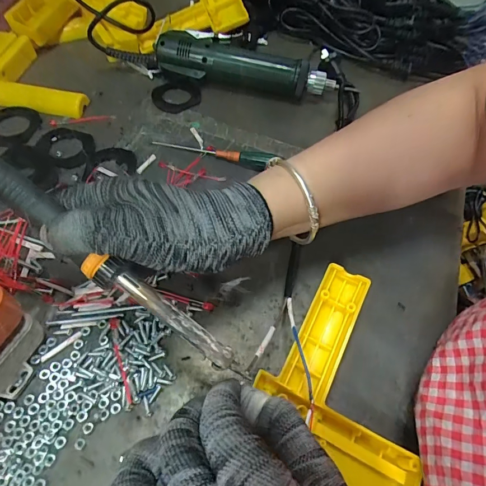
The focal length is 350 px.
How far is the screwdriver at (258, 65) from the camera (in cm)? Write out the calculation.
Edge pixels: (156, 48), (339, 86)
True size across the line of sight ≈ 23.0 cm
Size in the image = √((339 - 156)² + (86 - 48)²) = 187 px
Depth = focal length · true size / size in the image = 350 · 23.0 / 187 = 43.0 cm
